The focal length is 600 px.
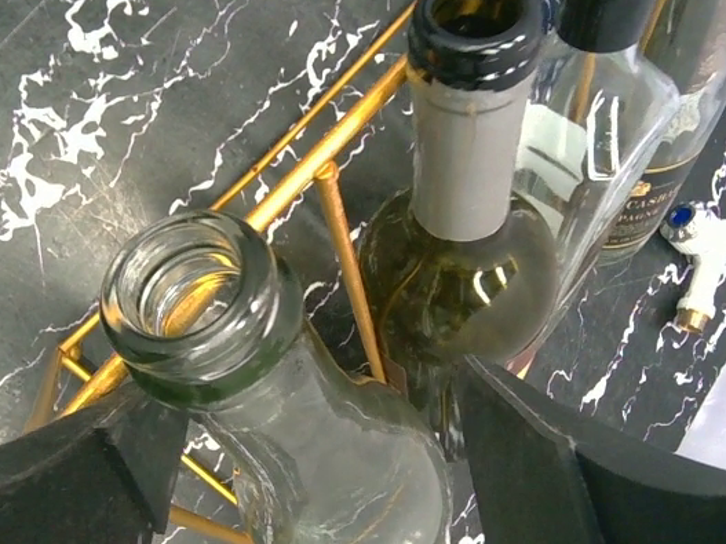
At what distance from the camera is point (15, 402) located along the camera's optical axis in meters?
0.286

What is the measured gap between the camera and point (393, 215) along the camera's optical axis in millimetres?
210

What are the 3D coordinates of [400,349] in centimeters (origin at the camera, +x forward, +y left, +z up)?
(22.1, -1.3, -2.9)

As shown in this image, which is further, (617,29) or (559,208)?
(559,208)

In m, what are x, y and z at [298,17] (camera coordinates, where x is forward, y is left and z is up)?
(0.360, 0.039, 0.153)

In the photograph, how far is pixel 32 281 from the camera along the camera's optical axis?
29.1cm

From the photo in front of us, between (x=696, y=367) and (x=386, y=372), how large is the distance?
0.406 m

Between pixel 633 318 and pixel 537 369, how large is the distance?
0.350 feet

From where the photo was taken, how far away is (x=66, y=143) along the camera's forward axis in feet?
0.981

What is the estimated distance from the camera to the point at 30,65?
292 millimetres

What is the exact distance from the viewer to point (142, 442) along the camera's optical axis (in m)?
0.114

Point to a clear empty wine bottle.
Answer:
[327,462]

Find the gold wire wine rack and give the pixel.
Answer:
(298,187)

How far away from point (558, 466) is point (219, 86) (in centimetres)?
30.5

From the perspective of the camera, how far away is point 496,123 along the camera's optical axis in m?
0.140

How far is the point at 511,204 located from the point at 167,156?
0.681 feet

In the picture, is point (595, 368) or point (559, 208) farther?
point (595, 368)

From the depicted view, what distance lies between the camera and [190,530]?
326 millimetres

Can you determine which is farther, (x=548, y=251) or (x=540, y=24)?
(x=548, y=251)
